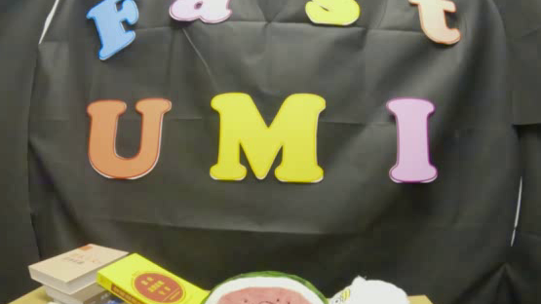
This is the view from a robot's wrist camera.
[request] Which one is more in the foreground, the point at (534, 171) or the point at (83, 38)?
[reply] point at (534, 171)
[request] Looking at this photo, would you say the point at (243, 1) is nearer to the camera than the point at (140, 264)?
[reply] no
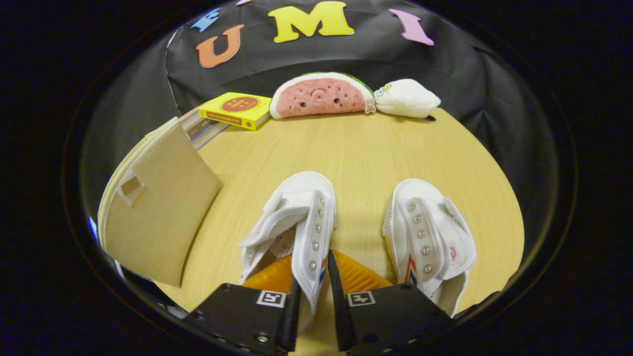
[request] Which one is more in the foreground, the point at (385, 95) or the point at (248, 225)?
[reply] point at (248, 225)
[request] Looking at this photo, would you say the point at (339, 119) is nearer to the camera than the point at (220, 131)?
[reply] yes
